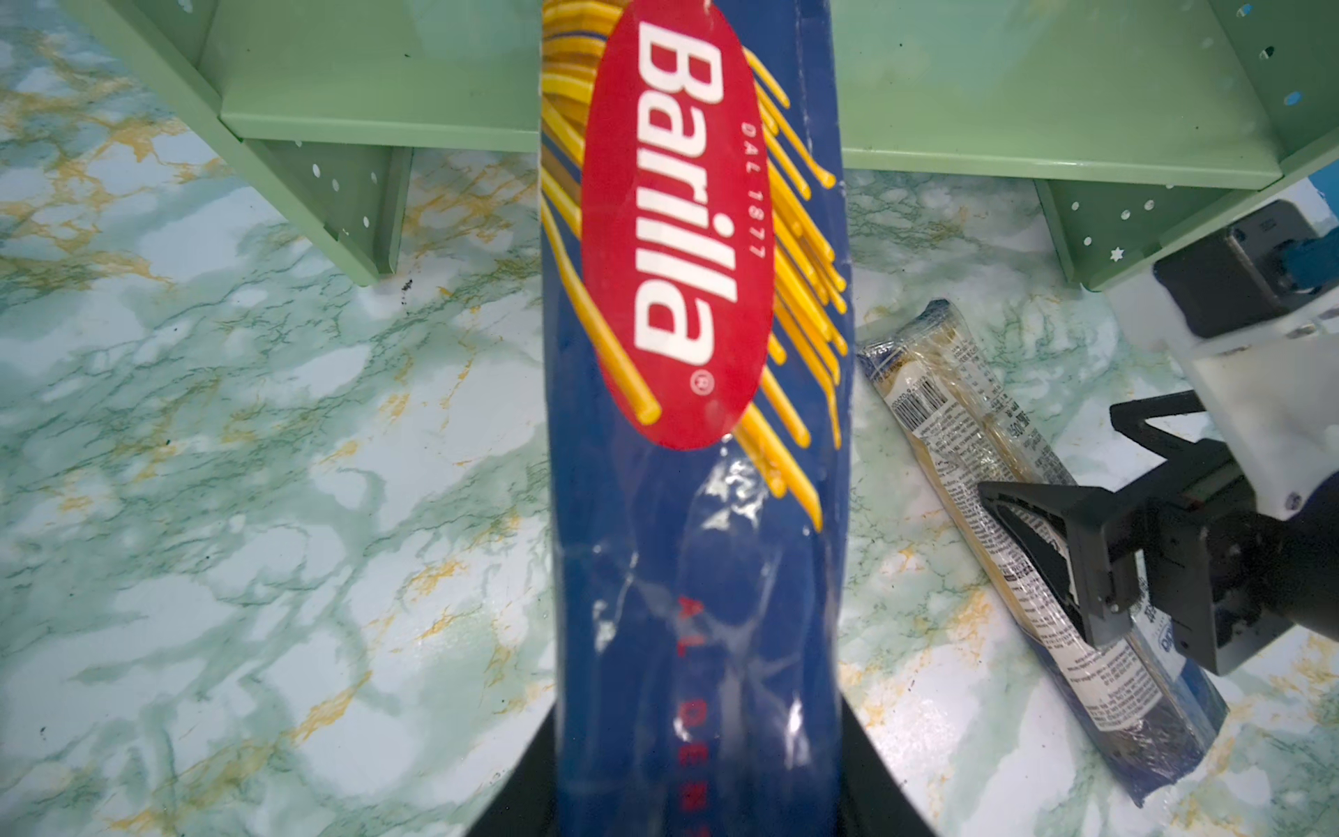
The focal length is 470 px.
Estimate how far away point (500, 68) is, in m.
0.191
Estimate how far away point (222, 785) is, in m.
0.211
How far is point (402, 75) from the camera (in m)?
0.183
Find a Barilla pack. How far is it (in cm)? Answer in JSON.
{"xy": [690, 146], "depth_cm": 7.5}
